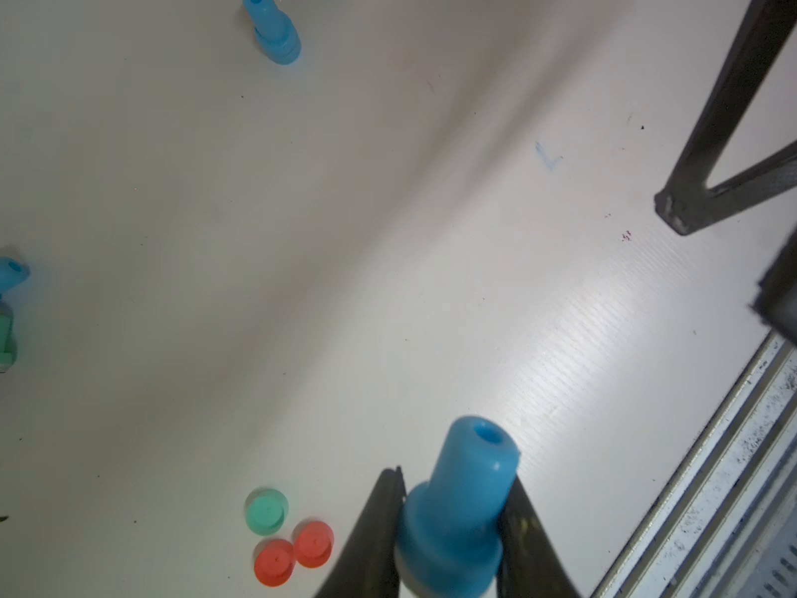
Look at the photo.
**For my lab report, what is the width of the green cap located at (266, 514), in cm?**
2.7 centimetres

**what is distance of the red cap located at (276, 559) to the camera
In cm, please.**
23.5 centimetres

**Order the green cap located at (266, 514) and the blue cap located at (448, 555) by distance to the camera: which is closest?**
the blue cap

